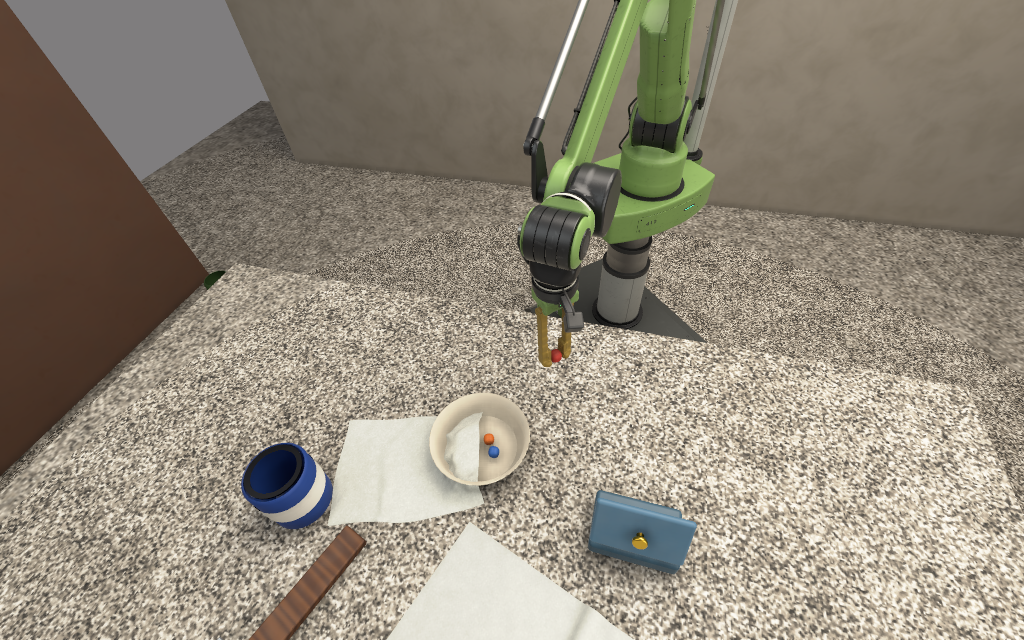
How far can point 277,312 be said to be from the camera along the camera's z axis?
1232mm

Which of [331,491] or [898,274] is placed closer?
[331,491]

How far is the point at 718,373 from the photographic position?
3.346 ft

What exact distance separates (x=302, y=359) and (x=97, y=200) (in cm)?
154.3

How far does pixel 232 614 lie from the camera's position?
2.480ft

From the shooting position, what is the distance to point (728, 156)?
2388mm

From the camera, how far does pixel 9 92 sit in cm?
156.5

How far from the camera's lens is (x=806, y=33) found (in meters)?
1.927

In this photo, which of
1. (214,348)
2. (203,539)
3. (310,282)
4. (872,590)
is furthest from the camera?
(310,282)

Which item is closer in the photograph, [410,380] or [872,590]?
[872,590]

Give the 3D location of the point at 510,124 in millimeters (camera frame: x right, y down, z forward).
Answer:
(-9, -1124, 2593)

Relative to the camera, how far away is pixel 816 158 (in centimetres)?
227.6

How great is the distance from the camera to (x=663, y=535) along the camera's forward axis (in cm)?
69.5

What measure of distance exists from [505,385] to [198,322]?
870 millimetres

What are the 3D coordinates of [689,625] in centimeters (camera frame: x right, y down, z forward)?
(28.0, 48.1, 71.0)

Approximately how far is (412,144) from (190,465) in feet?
7.864

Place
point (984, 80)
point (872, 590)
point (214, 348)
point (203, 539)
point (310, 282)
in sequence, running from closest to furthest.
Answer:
point (872, 590)
point (203, 539)
point (214, 348)
point (310, 282)
point (984, 80)

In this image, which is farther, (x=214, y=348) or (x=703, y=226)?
(x=703, y=226)

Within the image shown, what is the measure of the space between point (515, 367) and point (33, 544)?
987 mm

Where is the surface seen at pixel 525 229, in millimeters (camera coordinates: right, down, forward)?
(17, -117, 583)

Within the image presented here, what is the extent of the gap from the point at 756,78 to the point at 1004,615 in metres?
2.144

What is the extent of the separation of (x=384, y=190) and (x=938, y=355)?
2.960 m

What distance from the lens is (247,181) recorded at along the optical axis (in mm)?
3105
